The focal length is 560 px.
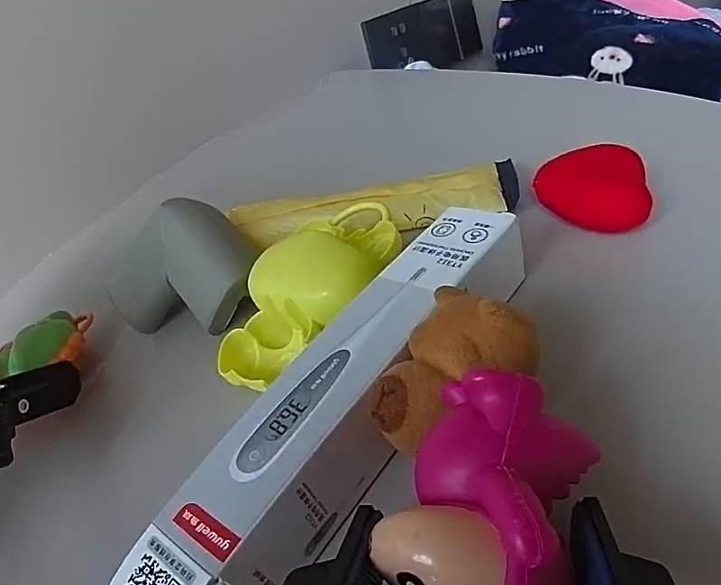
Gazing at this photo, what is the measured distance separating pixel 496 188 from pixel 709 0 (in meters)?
1.582

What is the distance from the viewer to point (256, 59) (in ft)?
1.519

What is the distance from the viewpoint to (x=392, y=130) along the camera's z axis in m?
0.343

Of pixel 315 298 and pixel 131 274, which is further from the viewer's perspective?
pixel 131 274

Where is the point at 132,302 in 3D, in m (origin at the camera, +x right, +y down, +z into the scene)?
(-0.101, 0.001, 0.230)

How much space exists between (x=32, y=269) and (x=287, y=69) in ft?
0.914

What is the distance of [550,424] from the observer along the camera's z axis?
0.102 meters

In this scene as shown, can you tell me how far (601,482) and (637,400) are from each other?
2.9 centimetres

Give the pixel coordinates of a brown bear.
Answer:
(469, 353)

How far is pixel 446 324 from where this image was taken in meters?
0.132

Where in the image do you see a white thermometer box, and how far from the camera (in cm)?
(297,425), 13.3 cm

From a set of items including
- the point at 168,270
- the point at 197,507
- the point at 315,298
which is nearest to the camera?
the point at 197,507

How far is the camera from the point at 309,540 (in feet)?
0.416

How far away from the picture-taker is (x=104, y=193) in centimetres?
40.5

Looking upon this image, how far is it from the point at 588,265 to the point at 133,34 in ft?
1.258

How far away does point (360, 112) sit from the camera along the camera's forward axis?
1.285 ft

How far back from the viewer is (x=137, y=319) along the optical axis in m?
0.232

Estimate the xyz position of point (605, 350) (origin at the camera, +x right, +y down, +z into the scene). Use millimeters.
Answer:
(73, 16, 154)

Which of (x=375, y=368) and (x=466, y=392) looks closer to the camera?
(x=466, y=392)

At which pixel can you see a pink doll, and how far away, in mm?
[496, 497], 90 mm
